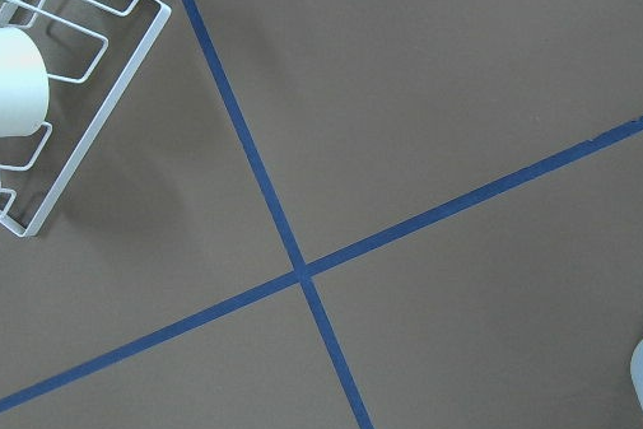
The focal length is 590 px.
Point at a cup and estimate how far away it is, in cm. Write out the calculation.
Location: (3, 73)
Edge pixels: (3, 28), (3, 135)
Apparent size = 135 - 28 = 107 px
True size ≈ 7.1 cm
Depth = focal length * true size / apparent size = 590 * 7.1 / 107 = 39.1 cm
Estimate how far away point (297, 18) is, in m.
0.464
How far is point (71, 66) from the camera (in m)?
0.495
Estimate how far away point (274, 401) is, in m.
0.454
